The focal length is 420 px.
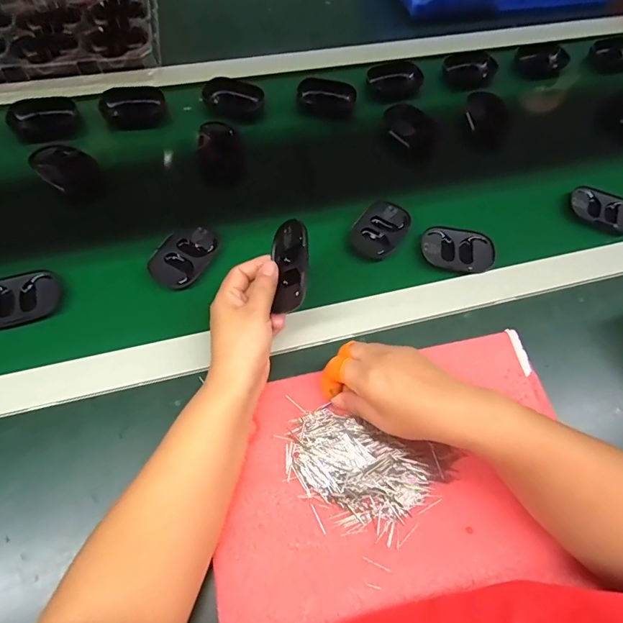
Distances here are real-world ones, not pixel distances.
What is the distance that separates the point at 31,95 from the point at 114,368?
0.420 meters

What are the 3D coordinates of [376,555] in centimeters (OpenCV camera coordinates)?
(5.6, 20.8, 36.2)

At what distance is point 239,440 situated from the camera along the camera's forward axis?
14.04 inches

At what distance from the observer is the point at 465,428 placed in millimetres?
333

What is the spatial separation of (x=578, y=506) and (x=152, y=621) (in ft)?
1.067

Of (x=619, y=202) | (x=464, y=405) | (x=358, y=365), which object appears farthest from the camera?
(x=619, y=202)

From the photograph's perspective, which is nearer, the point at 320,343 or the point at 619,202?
the point at 320,343

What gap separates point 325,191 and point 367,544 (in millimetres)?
467

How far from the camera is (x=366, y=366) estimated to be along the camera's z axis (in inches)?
14.39

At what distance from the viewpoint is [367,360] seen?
371 mm

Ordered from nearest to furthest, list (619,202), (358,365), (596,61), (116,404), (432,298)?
1. (358,365)
2. (116,404)
3. (432,298)
4. (619,202)
5. (596,61)

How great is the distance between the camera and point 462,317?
19.21 inches

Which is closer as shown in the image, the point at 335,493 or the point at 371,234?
the point at 335,493

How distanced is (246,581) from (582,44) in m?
0.902

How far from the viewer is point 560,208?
1.865 feet

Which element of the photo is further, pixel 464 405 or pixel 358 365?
pixel 358 365

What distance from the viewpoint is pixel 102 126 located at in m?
0.590

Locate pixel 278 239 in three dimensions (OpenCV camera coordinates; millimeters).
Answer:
(-33, -70, 418)

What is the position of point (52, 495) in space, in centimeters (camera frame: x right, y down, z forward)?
(-22.9, 16.2, 37.5)

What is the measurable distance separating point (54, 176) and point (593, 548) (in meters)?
0.665

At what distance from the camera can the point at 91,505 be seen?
0.375 meters

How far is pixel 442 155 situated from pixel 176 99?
0.389 metres

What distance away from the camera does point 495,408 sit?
1.109ft
